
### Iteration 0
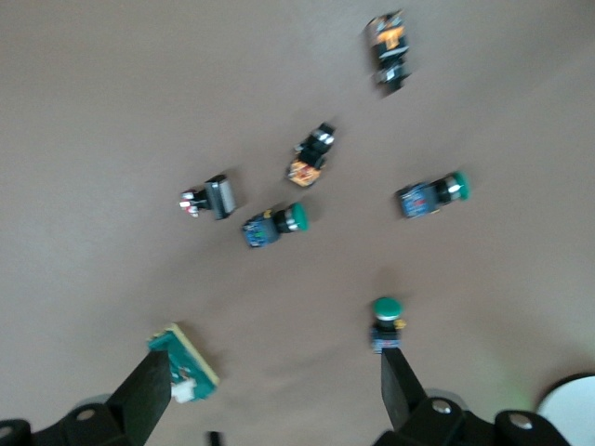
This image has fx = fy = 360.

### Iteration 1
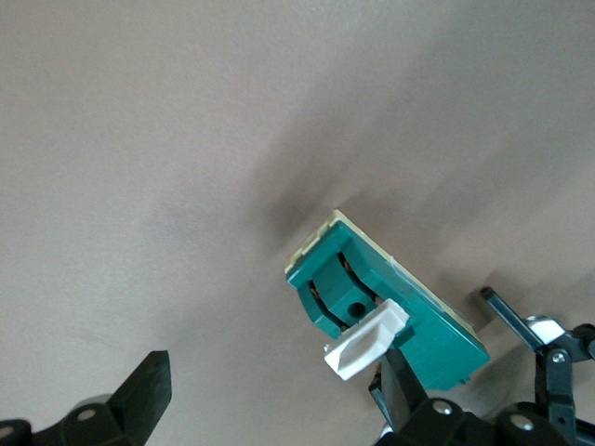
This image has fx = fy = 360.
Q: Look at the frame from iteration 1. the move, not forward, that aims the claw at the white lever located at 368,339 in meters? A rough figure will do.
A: Right 0.04 meters, up 0.01 meters
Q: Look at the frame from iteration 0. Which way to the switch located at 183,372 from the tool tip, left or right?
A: Left
